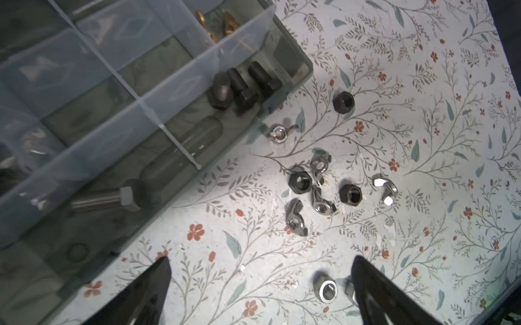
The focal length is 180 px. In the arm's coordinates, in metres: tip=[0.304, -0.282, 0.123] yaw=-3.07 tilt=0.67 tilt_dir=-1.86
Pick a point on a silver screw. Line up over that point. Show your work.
Silver screw: at (107, 197)
Spot straight below the gripper: (233, 228)
Offset right in the picture ≈ -0.108 m
Offset up in the picture ≈ 0.032 m
Picture right, in the arm's axes = (cos(yaw), sin(yaw)) = (cos(-3.07), sin(-3.07)) = (-0.997, -0.072)
Picture up, in the arm's axes = (-sin(yaw), cos(yaw)) = (0.072, -0.997)
Move = offset right × picture right + offset up × picture up = -0.108 × (-0.997, -0.072) + 0.032 × (0.072, -0.997) = (0.110, -0.024) m
Target = tip + move = (0.304, -0.282) + (0.110, -0.024) = (0.414, -0.306) m
Distance to move = √(0.110² + (-0.024)²) = 0.113 m
Lined up already (within 0.02 m)? 0.113 ≥ 0.02, so no
